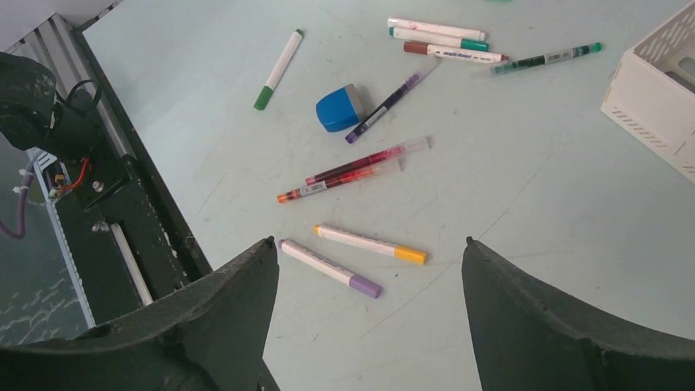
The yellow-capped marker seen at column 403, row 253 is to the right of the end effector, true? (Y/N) Y
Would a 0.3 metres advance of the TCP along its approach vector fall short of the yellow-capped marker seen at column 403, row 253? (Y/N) N
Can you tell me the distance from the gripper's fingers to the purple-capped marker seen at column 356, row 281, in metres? approx. 0.285 metres
